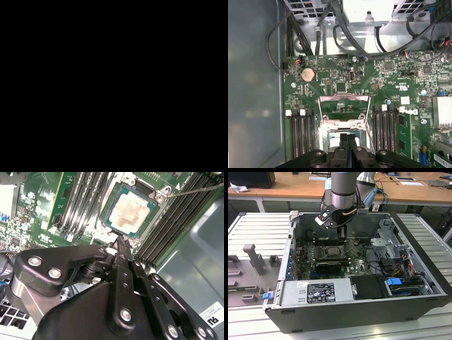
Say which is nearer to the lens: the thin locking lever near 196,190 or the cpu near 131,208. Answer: the thin locking lever
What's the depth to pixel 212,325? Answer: 12.7 cm
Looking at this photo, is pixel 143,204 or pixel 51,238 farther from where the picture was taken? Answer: pixel 51,238
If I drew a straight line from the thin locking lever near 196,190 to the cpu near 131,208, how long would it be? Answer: 7.1 cm
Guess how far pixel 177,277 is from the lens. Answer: 18.8 cm
